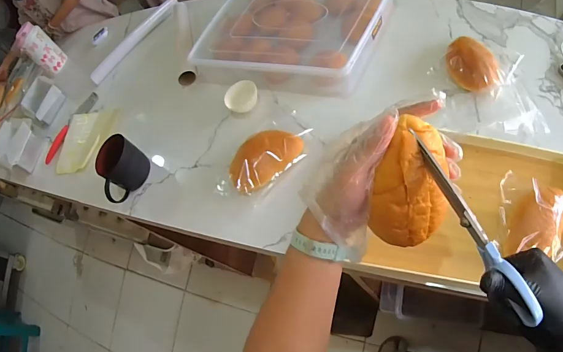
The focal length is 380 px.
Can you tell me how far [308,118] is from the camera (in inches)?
25.68

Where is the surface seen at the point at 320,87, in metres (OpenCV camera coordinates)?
(0.062, -0.156, 0.654)

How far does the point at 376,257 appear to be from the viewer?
1.634 feet

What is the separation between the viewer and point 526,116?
0.475m

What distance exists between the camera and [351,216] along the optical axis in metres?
0.326

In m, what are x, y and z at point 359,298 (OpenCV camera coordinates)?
(0.229, 0.374, 1.094)

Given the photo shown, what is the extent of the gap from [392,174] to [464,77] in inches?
14.76

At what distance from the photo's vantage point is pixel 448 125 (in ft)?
1.811

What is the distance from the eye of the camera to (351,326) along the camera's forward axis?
941 mm

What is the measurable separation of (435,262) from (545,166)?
23.6 centimetres

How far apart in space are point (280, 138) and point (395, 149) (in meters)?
0.342

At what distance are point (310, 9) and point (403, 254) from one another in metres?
0.530

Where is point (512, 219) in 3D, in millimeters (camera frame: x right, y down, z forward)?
(301, 52, 428)

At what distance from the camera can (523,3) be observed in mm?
1637

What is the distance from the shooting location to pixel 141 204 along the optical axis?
0.717 metres

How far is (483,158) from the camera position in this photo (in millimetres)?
518
